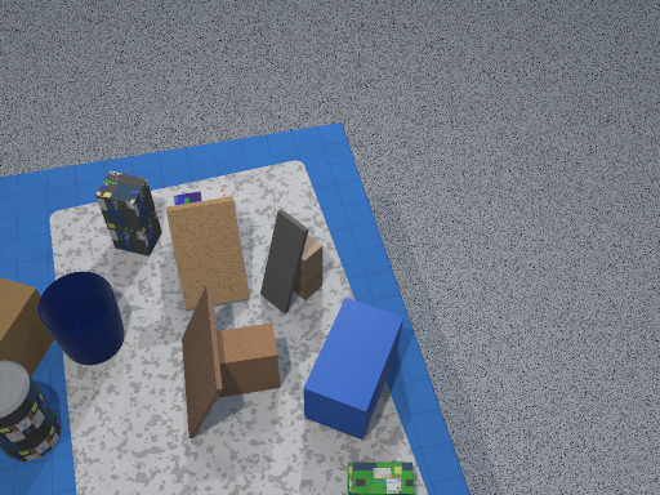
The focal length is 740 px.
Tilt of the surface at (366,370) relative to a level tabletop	0°
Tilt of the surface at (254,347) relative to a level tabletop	0°
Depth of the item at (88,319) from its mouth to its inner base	8.0 cm
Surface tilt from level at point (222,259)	58°
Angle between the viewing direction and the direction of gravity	36°
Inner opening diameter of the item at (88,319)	8.1 cm
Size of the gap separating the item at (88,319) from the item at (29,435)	5.9 cm
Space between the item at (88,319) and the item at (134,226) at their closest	9.2 cm
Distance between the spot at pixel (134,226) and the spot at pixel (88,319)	13.0 cm
